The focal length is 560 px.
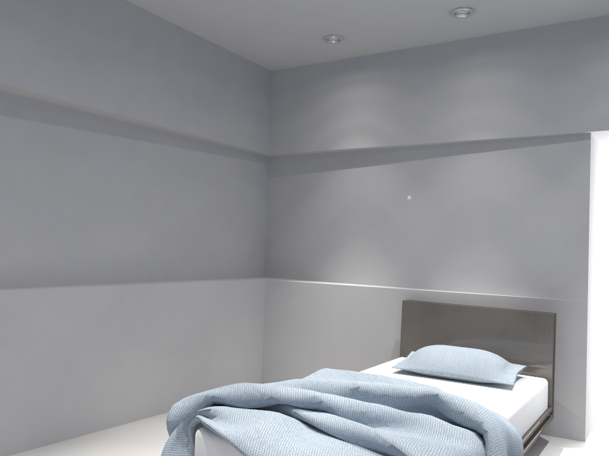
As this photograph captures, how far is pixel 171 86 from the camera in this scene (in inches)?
157

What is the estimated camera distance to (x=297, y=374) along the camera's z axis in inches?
180

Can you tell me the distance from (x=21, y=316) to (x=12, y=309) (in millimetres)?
68

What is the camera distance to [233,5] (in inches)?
144

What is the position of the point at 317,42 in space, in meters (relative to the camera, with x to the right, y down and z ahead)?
(0.10, -1.41, 4.28)

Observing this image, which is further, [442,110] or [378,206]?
[378,206]

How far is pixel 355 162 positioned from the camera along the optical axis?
15.2 ft

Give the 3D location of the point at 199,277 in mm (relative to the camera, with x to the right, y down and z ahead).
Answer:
(-824, 388, 4411)

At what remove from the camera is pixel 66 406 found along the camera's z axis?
3.31 m

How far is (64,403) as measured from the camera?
10.8 feet

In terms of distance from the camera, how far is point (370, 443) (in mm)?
2054

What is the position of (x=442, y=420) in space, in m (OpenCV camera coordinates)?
(0.56, 0.78, 2.26)

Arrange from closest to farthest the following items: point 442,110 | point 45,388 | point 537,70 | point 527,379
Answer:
point 45,388 → point 527,379 → point 537,70 → point 442,110

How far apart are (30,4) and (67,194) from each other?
3.58 feet

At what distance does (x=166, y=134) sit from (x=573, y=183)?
2.84 meters

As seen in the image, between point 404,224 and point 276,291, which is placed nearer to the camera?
point 404,224

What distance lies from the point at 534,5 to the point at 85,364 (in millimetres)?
3555

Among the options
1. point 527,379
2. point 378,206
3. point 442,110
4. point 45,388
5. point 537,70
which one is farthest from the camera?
point 378,206

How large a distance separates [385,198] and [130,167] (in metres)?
1.95

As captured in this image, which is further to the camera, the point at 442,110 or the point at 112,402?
the point at 442,110

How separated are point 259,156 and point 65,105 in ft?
6.33

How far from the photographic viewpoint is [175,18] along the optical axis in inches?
154

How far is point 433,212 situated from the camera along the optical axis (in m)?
4.24
